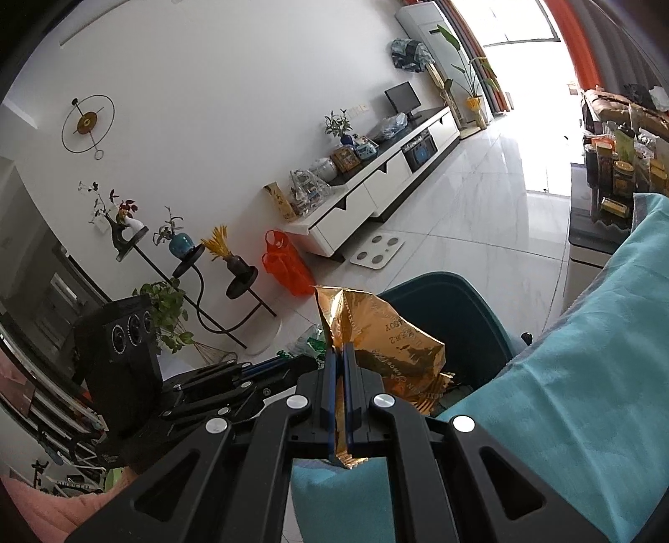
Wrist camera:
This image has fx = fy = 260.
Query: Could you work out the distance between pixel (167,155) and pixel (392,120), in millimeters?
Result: 1883 millimeters
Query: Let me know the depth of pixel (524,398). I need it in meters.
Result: 0.112 meters
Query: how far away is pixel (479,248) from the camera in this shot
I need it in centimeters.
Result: 120.4 centimeters
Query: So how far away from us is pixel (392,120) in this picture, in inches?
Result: 76.2 inches
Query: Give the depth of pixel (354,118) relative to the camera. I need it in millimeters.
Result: 1900 millimeters
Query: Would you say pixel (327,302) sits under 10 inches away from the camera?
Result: yes
